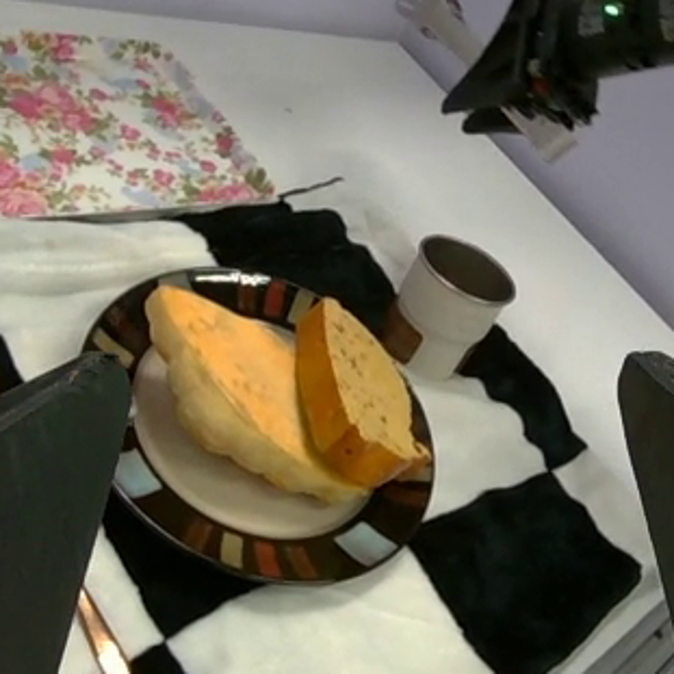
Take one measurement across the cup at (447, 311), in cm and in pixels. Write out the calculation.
Actual span ≈ 6.9 cm
Opposite edges: (404, 279), (482, 337)
Span in pixels = √((482 − 404)² + (337 − 279)²) = 97 px
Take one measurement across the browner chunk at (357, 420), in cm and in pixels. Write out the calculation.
Actual span ≈ 11.9 cm
Opposite edges: (330, 299), (373, 487)
Span in pixels = √((373 − 330)² + (487 − 299)²) = 193 px
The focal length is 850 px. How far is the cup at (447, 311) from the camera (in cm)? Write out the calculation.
Depth = focal length × actual span ÷ span in pixels = 850 × 6.9 ÷ 97 = 60.5 cm
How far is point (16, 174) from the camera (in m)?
0.574
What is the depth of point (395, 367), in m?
0.559
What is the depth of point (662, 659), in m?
0.546
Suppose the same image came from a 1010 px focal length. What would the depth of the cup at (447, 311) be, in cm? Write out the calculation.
Depth = focal length × actual span ÷ span in pixels = 1010 × 6.9 ÷ 97 = 71.8 cm
